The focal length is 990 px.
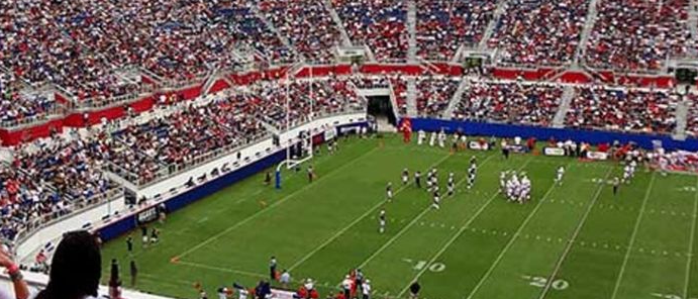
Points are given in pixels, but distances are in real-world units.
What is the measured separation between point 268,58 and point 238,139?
15.2 m

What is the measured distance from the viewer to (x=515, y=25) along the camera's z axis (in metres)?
55.2

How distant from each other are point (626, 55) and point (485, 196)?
20.9 metres

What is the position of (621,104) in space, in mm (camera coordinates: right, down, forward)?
(12363, -2038, 45447)

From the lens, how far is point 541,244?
27355mm

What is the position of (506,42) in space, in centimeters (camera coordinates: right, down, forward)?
(842, -570, 5339)

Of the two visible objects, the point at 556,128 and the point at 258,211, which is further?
the point at 556,128

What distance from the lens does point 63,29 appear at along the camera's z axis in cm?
4316

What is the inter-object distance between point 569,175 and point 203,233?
603 inches

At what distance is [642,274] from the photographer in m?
24.9

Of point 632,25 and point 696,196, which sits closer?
point 696,196

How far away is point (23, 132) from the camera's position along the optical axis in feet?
103

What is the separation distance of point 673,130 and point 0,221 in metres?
28.9

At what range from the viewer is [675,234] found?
28680 millimetres

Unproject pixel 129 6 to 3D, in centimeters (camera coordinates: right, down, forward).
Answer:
(-1140, -743, 5113)

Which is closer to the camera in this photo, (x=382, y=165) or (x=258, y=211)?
(x=258, y=211)

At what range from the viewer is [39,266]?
23.7 metres

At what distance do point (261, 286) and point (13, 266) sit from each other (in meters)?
17.2

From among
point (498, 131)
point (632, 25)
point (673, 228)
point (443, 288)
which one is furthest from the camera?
point (632, 25)

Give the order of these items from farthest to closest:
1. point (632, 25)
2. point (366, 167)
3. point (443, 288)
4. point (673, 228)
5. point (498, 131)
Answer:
point (632, 25)
point (498, 131)
point (366, 167)
point (673, 228)
point (443, 288)

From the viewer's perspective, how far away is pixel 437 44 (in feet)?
179

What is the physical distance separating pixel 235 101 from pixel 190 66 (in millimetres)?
4289

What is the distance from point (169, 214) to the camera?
30.0 m
